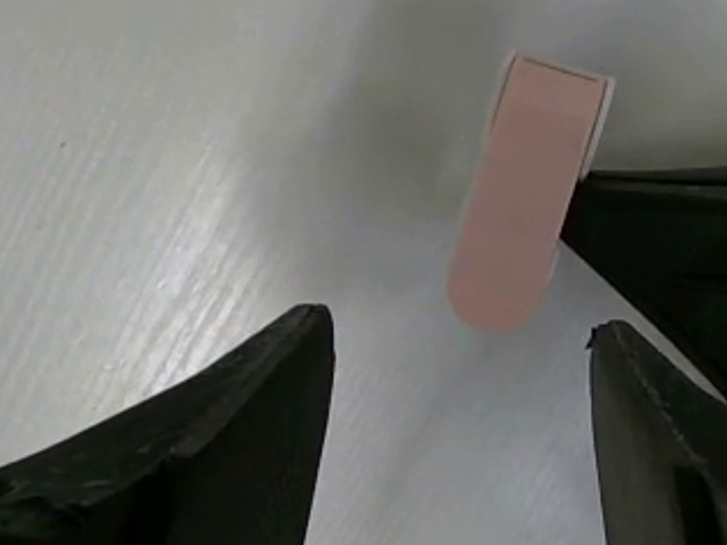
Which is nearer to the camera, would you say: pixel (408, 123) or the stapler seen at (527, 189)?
The stapler seen at (527, 189)
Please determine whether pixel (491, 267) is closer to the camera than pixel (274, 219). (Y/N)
Y
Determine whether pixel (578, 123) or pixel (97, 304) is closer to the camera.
Pixel (578, 123)
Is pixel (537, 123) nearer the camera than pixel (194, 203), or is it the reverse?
Pixel (537, 123)
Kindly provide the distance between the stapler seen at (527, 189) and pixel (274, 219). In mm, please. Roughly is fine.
103mm
